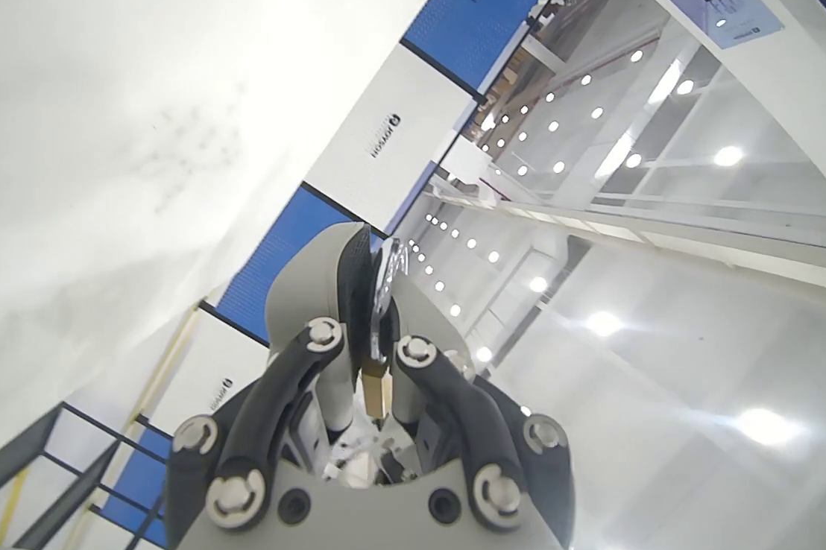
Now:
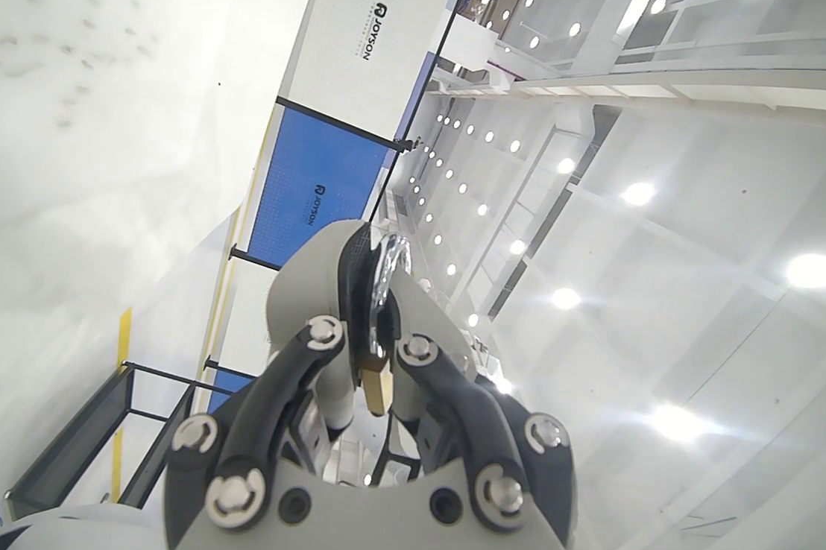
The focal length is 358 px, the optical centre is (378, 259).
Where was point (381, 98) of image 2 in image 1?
[381, 191]
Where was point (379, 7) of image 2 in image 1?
[393, 118]
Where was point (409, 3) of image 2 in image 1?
[421, 119]
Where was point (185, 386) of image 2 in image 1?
[110, 439]
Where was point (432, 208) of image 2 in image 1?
hidden
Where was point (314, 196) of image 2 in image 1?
hidden
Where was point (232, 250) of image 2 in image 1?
[201, 303]
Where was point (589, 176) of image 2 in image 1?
[558, 298]
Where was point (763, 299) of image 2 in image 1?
[715, 447]
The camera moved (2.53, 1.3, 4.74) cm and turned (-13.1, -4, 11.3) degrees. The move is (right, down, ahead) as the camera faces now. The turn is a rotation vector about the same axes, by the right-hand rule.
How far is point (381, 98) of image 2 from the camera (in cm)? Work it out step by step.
Match in image 1: (381, 191)
Lens distortion: small
Corrected for the turn = (381, 191) rotated by (13.1, 4, -11.3) degrees = (384, 99)
Disparity in x = 384 - 381 = 3 px, too small to triangulate
Depth: about 280.6 cm
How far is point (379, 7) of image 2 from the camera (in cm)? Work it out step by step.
Match in image 1: (393, 118)
Lens distortion: small
Corrected for the turn = (393, 118) rotated by (13.1, 4, -11.3) degrees = (381, 9)
Disparity in x = 381 - 379 = 2 px, too small to triangulate
Depth: about 255.9 cm
